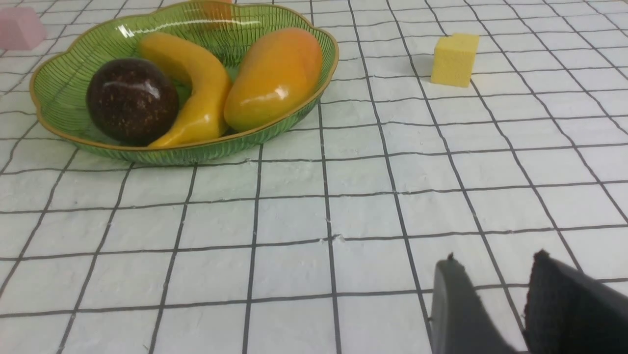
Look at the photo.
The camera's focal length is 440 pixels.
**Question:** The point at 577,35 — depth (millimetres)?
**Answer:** approx. 470 millimetres

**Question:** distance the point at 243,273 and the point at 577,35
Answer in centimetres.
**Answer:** approx. 43.1 centimetres

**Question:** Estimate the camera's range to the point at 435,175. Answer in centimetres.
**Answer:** approx. 32.0 centimetres

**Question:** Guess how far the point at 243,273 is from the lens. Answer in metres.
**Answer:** approx. 0.263 metres

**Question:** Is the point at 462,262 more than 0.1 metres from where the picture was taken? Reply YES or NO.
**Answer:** YES

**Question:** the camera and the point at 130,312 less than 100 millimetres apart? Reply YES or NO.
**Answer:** NO

